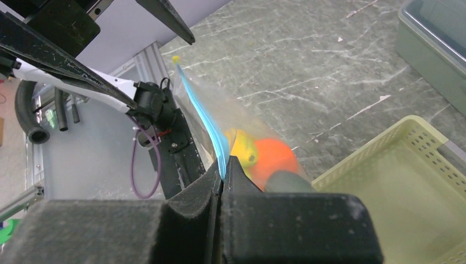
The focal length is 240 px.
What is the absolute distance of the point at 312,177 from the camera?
48.7cm

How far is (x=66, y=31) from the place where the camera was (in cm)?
19.6

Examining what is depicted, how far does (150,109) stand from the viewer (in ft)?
1.725

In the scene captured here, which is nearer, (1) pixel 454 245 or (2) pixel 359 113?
(1) pixel 454 245

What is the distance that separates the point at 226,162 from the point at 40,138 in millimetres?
921

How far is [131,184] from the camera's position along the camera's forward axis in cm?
62.3

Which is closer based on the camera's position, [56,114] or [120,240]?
[120,240]

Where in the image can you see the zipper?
(212, 132)

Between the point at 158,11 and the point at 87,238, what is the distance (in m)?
0.208

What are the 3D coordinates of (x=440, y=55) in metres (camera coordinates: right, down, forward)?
(0.335, -0.125, 0.388)

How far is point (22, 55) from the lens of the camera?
160 mm

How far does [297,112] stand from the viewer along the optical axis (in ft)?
1.784

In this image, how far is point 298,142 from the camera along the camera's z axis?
0.520 meters

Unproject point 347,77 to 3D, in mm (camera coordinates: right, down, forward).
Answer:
(247, -120, 532)

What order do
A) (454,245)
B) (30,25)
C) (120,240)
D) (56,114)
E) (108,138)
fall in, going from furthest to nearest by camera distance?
(56,114) > (108,138) > (454,245) > (30,25) > (120,240)

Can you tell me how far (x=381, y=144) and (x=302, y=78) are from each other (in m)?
0.227

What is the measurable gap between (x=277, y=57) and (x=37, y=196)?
2.649 feet

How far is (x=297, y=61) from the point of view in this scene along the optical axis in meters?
0.587
